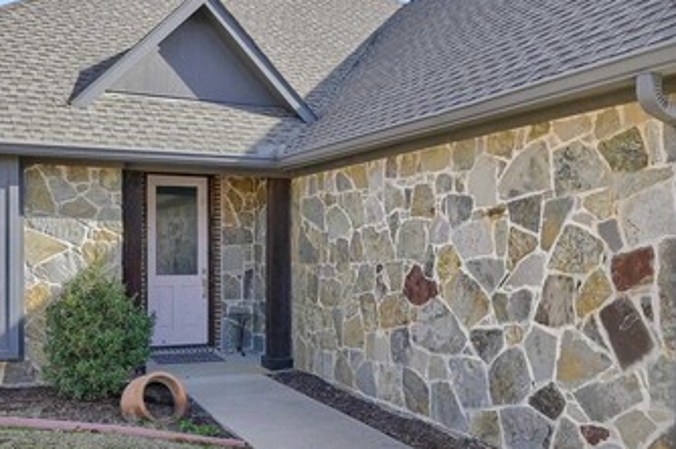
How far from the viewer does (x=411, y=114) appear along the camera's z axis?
22.5ft

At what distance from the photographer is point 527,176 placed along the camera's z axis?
18.6 feet

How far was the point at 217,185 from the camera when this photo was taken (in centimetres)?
1036

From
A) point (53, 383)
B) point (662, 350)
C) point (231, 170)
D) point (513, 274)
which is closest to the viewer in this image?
point (662, 350)

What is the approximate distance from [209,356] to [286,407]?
2752mm

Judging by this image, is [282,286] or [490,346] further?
[282,286]

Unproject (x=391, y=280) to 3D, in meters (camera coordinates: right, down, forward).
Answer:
(0.54, 0.58, 7.41)

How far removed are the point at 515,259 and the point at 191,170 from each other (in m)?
4.57

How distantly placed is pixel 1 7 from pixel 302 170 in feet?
16.1

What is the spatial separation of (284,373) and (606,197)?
17.3ft

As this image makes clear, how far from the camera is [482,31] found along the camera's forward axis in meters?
8.03

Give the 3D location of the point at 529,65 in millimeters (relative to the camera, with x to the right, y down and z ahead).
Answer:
(1481, -1240, 5819)

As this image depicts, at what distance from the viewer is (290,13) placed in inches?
482

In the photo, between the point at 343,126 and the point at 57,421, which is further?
the point at 343,126

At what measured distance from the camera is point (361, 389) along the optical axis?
791 centimetres

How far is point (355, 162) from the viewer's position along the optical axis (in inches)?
319

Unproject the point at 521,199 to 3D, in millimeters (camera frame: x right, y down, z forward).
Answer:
(1416, -190, 5742)

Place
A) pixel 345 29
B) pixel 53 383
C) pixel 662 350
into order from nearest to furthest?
pixel 662 350 < pixel 53 383 < pixel 345 29

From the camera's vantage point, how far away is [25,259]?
7.69 meters

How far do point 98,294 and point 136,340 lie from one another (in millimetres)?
662

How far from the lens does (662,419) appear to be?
4.48 metres

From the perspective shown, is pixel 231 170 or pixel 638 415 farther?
pixel 231 170

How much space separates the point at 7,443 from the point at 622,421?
15.6 ft
